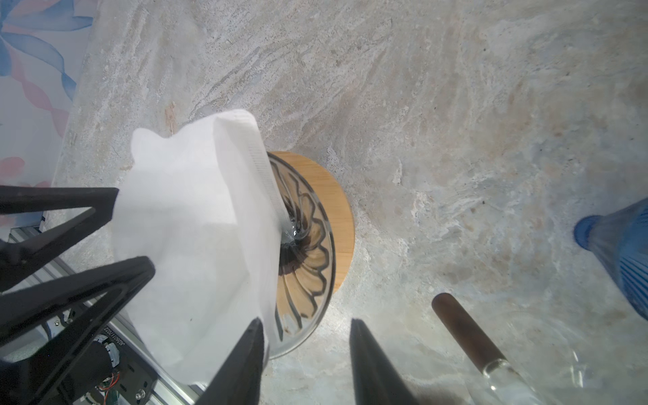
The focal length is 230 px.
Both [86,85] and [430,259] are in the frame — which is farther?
[86,85]

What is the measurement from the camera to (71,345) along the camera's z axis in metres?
0.10

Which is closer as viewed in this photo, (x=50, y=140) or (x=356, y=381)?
(x=356, y=381)

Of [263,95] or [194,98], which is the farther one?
[194,98]

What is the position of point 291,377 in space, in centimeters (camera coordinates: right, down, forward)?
(-2.0, 21.7, 29.9)

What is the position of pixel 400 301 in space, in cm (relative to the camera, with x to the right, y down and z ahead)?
(10.6, 10.6, 25.7)

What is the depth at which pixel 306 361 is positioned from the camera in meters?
0.29

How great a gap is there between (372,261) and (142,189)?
227 mm

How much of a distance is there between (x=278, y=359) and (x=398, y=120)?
31.7 cm

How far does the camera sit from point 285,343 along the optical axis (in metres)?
0.12

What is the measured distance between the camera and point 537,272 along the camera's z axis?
22.0cm

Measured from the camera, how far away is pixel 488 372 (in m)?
0.16

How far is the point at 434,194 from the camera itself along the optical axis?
9.48 inches

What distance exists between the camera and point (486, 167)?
22.7cm

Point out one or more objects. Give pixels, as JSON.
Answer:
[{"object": "paper filter", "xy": [189, 217]}]

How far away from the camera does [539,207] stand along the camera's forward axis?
0.711 ft

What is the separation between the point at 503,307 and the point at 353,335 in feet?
0.78

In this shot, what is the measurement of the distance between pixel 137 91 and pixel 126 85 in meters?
0.03
